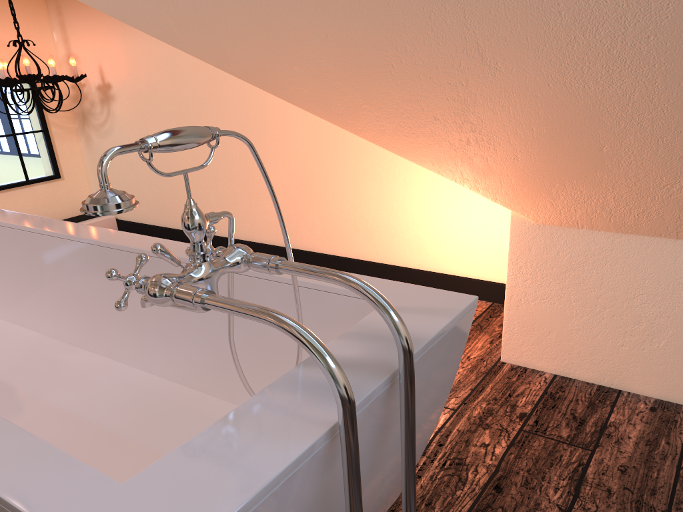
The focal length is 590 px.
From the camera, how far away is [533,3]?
126 centimetres

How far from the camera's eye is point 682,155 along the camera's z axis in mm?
1443

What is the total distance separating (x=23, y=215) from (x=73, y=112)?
92.9 inches

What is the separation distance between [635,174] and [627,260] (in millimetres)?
353

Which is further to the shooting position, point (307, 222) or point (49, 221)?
point (307, 222)

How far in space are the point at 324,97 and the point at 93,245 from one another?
2.65 ft

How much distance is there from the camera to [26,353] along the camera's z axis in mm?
1826

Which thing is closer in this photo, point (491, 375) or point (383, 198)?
point (491, 375)

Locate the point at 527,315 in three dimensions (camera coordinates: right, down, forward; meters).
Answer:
(0.66, 0.13, 2.08)

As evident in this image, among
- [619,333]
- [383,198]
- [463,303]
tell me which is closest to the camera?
[463,303]

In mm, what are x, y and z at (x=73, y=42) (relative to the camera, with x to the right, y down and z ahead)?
(-1702, -1505, 3748)

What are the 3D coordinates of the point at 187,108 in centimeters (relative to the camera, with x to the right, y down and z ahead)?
(-88, -98, 339)

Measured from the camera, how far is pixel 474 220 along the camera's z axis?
2.65 metres

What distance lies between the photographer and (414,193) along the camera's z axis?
2.77 metres

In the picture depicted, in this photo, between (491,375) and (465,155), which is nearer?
(465,155)

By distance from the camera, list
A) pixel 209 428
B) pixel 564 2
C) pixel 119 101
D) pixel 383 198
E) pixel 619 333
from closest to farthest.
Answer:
pixel 209 428, pixel 564 2, pixel 619 333, pixel 383 198, pixel 119 101

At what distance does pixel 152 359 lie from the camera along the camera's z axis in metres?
1.66

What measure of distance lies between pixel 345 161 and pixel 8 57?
7.58 ft

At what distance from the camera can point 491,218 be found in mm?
2603

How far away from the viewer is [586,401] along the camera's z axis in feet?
6.40

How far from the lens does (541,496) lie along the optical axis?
1.57 metres

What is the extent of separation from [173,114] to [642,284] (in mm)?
2721

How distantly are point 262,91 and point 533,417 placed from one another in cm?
210
